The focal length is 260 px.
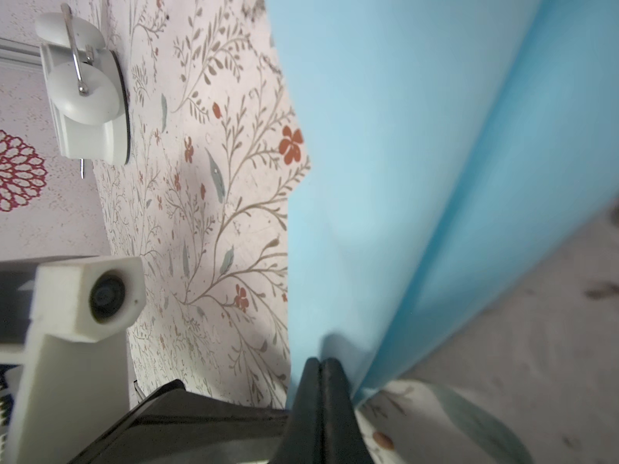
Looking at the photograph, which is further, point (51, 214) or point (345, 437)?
point (51, 214)

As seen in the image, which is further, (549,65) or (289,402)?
(289,402)

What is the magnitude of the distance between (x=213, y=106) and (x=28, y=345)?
4.72 inches

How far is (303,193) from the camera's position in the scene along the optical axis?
94mm

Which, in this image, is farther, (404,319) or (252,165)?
(252,165)

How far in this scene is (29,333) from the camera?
0.347 ft

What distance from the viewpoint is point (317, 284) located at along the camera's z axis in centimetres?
9.3

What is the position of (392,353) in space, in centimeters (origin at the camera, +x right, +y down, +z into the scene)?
(2.4, 3.3, 7.4)

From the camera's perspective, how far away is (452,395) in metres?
0.065

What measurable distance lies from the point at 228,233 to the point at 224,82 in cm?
7.1

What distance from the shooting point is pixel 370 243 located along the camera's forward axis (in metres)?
0.073

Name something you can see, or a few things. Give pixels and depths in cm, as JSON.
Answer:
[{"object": "white clock", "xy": [84, 92], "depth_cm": 23.6}]

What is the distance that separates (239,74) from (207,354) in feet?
0.607

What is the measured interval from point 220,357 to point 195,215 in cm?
9.4

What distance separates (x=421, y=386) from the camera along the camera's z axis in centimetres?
7.1

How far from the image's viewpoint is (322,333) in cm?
9.5

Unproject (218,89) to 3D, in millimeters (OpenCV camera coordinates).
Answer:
(-45, -67, 131)

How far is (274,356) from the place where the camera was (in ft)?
0.430
